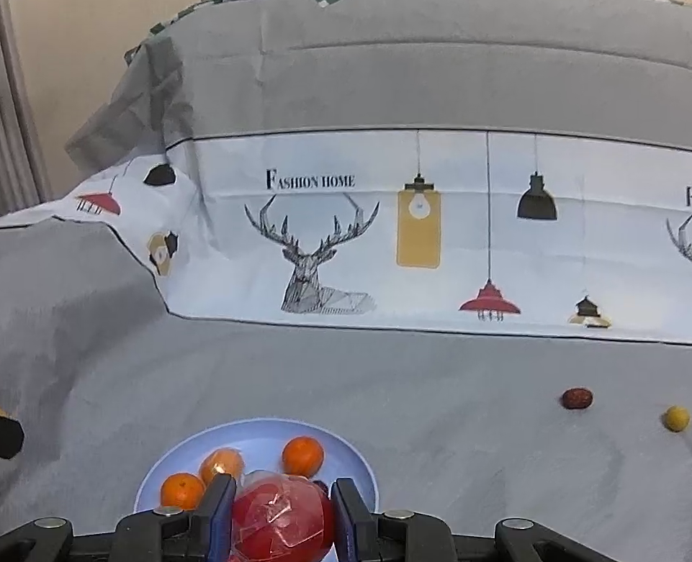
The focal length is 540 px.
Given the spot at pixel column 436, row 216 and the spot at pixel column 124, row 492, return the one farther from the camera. spot at pixel column 436, row 216
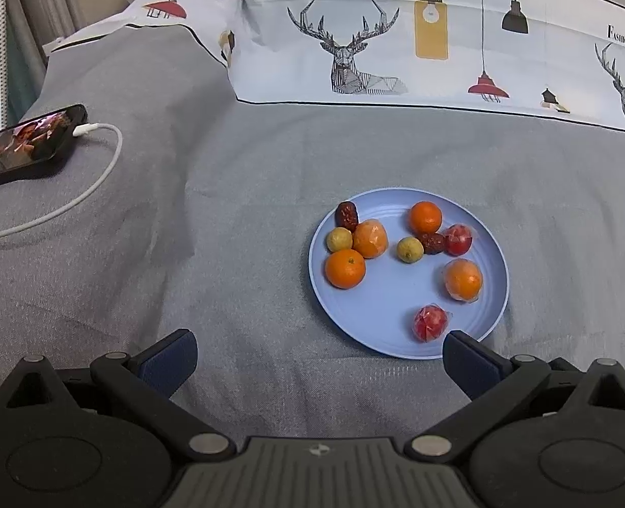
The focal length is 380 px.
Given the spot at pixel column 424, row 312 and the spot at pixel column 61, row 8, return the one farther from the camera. spot at pixel column 61, row 8
